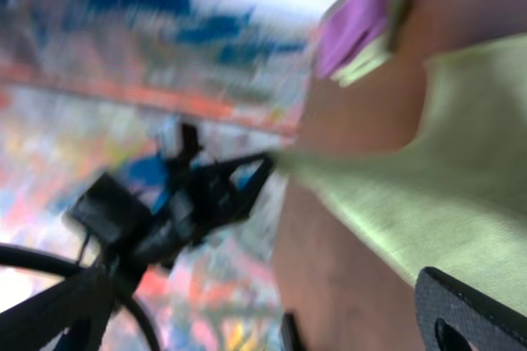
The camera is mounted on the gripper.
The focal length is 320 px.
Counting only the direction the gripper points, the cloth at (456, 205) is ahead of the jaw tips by 12.1 centimetres.
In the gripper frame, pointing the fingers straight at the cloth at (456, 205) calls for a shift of 13.7 centimetres right and 4.1 centimetres down.
